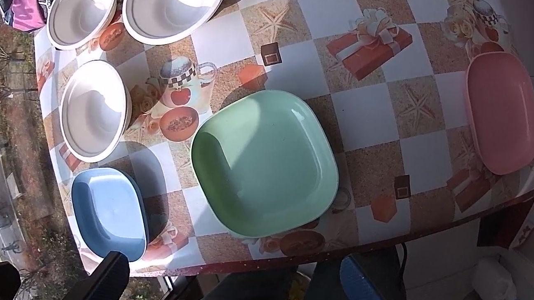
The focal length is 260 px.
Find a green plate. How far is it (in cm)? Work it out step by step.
Pixel: (263, 164)
Edges: (236, 101), (292, 227)
Size in pixels = √((292 − 236)² + (227 − 101)²) = 138 px
Actual size ≈ 14.4 cm
Depth = focal length × actual size / size in pixels = 260 × 14.4 / 138 = 27.1 cm
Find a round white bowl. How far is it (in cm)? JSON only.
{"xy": [94, 111], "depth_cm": 29.6}
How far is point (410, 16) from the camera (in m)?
0.19
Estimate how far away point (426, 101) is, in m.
0.21
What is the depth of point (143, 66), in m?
0.28
